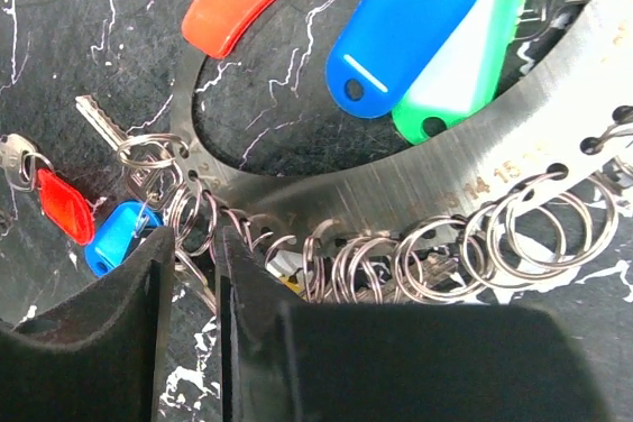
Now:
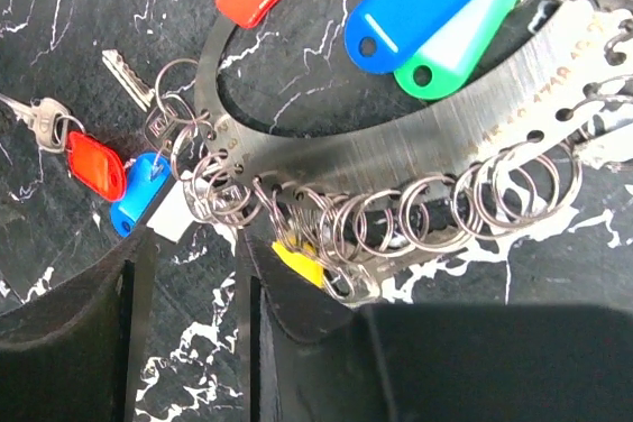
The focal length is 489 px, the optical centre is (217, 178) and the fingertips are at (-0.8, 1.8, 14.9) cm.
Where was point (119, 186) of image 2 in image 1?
[87, 230]
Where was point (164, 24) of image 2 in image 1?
[122, 55]
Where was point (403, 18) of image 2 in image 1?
[386, 53]
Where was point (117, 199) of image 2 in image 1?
[86, 242]
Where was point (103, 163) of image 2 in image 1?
[72, 204]
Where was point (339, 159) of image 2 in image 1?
[330, 199]
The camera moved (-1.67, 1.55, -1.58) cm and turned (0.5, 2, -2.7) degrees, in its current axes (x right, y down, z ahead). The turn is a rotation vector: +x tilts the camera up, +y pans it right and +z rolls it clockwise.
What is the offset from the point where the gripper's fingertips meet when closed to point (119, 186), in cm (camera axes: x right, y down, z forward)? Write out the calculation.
In image 1: (87, 230)
Lens distortion: small
Corrected for the turn = (87, 230) rotated by (-0.5, -2, 2.7) degrees = (66, 228)
Disparity in x = 66 − 119 = -53 px
Pixels from centre = 66 − 217 = -151 px
Depth = (focal length × move right − pixels from centre × move ahead) ÷ disparity = (489 × (-1.67) − (-151) × (-1.58)) ÷ (-53) = (-816.63 − 238.58) ÷ (-53) = -1055.21 ÷ (-53) = 19.9 cm
Right of the camera = (x − centre x) × depth ÷ focal length = (119 − 217) × 19.9 ÷ 489 = -4.0 cm
Down from the camera = (y − centre y) × depth ÷ focal length = (186 − 178) × 19.9 ÷ 489 = 0.3 cm
Offset = (right, down, depth) − fingertips = (-4.0, 0.3, 19.9) − (-0.8, 1.8, 14.9) = (-3.2, -1.5, 5.0) cm
Between the fingers? no
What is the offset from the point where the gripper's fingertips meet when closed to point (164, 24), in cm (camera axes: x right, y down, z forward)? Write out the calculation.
In image 1: (122, 55)
Lens distortion: small
Corrected for the turn = (122, 55) rotated by (-0.5, -2, 2.7) degrees = (110, 54)
Disparity in x = 110 − 164 = -54 px
Pixels from centre = 110 − 217 = -107 px
Depth = (focal length × move right − pixels from centre × move ahead) ÷ disparity = (489 × (-1.67) − (-107) × (-1.58)) ÷ (-54) = (-816.63 − 169.06) ÷ (-54) = -985.69 ÷ (-54) = 18.3 cm
Right of the camera = (x − centre x) × depth ÷ focal length = (164 − 217) × 18.3 ÷ 489 = -2.0 cm
Down from the camera = (y − centre y) × depth ÷ focal length = (24 − 178) × 18.3 ÷ 489 = -5.8 cm
Offset = (right, down, depth) − fingertips = (-2.0, -5.8, 18.3) − (-0.8, 1.8, 14.9) = (-1.2, -7.6, 3.4) cm
Between the fingers? no
